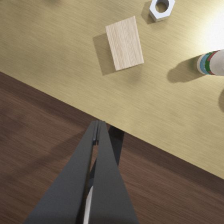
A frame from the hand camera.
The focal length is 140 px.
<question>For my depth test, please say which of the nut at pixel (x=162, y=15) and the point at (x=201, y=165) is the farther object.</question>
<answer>The point at (x=201, y=165).</answer>
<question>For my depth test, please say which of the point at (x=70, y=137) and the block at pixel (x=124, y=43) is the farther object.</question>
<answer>The point at (x=70, y=137).</answer>
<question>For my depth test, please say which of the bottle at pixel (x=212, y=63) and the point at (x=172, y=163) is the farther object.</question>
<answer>The point at (x=172, y=163).</answer>
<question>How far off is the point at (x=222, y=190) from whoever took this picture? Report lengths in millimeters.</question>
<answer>Approximately 1077 millimeters.</answer>
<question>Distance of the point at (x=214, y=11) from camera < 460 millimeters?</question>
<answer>Yes.</answer>
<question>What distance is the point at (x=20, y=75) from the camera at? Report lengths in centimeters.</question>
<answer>Approximately 36.5 centimeters.</answer>
